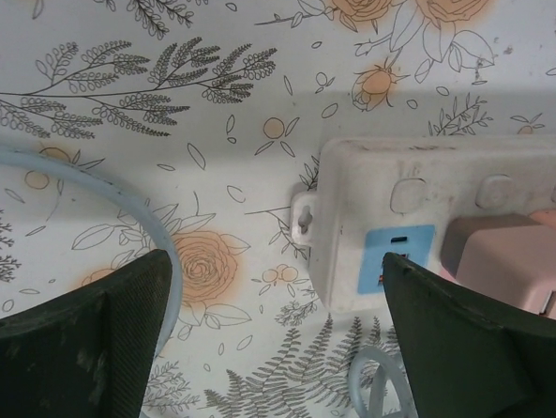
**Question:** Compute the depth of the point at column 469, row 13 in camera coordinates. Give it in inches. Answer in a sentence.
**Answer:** The depth of the point at column 469, row 13 is 6.2 inches.

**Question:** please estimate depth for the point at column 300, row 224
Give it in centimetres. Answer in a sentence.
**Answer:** From where the picture was taken, the point at column 300, row 224 is about 18.1 centimetres away.

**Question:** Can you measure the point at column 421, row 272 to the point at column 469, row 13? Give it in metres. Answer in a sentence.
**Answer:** In the real scene, the point at column 421, row 272 and the point at column 469, row 13 are separated by 0.118 metres, point to point.

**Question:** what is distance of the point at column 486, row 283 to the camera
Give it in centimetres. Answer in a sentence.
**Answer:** In camera coordinates, the point at column 486, row 283 has a depth of 14.5 centimetres.

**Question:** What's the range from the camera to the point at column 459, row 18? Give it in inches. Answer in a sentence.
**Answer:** The distance between the lens and the point at column 459, row 18 is 6.2 inches.

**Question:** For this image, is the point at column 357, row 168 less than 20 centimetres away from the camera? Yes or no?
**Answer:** Yes.

